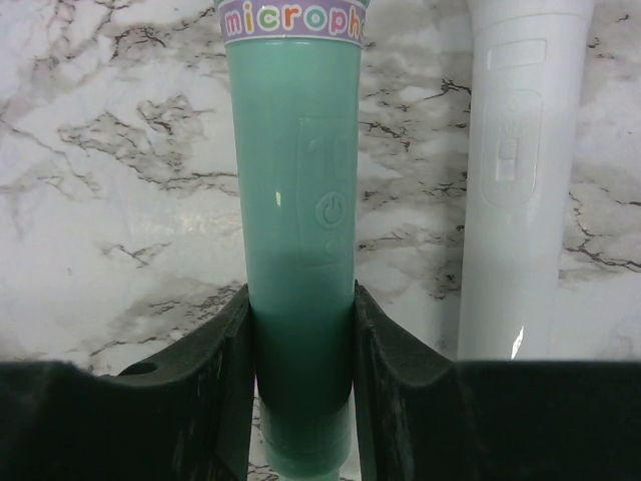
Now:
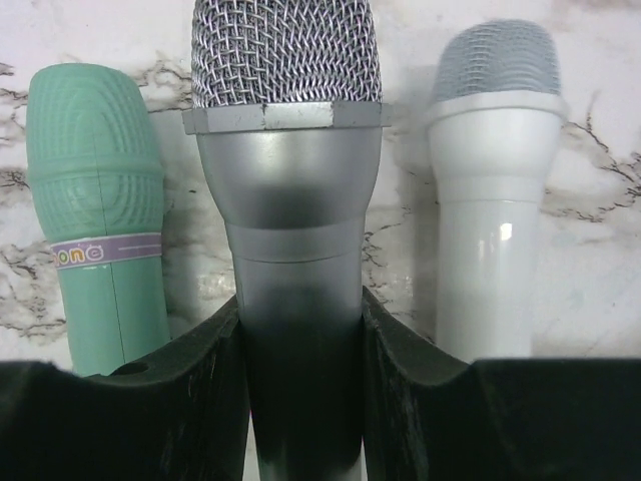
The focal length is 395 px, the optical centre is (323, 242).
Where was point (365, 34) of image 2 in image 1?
out of view
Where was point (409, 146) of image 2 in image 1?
out of view
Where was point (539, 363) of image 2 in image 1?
on the gripper
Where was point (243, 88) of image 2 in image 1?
out of view
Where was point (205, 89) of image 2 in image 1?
out of view
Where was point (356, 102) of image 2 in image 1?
out of view
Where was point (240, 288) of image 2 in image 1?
moved
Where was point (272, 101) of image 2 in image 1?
out of view
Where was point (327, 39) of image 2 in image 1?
out of view
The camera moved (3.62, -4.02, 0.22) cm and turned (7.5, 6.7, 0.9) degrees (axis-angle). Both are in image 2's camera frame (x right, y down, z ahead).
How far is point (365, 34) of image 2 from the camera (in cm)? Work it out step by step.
Same point in image 1: out of view, so can't triangulate
Depth by eye ≈ 8.5 cm
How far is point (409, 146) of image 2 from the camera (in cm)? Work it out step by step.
Same point in image 1: out of view, so can't triangulate
Depth by eye ≈ 17.2 cm
